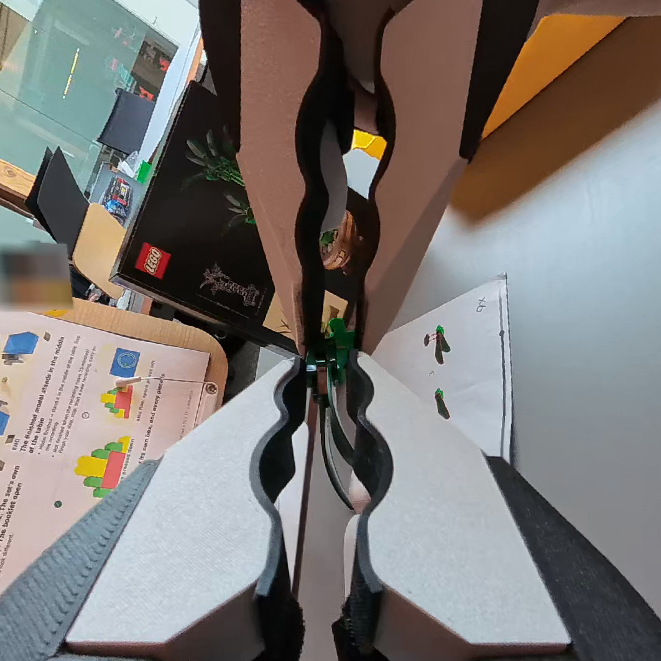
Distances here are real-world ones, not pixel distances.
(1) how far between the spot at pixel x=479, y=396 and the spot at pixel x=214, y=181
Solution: 31.2 cm
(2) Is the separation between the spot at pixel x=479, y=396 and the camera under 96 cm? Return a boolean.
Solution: true
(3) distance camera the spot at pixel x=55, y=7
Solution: 540.7 cm
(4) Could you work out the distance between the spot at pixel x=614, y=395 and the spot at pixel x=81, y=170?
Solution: 529.9 cm
